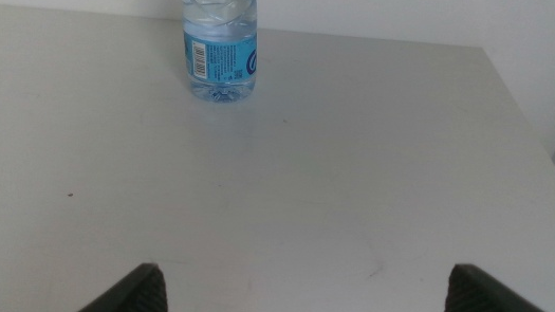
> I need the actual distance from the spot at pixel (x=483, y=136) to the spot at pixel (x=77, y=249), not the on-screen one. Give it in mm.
around 357 mm
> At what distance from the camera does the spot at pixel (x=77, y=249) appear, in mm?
around 297 mm
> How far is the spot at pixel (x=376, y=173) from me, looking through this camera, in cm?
around 38.5 cm
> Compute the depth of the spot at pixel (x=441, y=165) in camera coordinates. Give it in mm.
around 402 mm
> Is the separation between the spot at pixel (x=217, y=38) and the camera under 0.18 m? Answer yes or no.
no
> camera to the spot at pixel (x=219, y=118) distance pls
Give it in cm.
around 44.1 cm
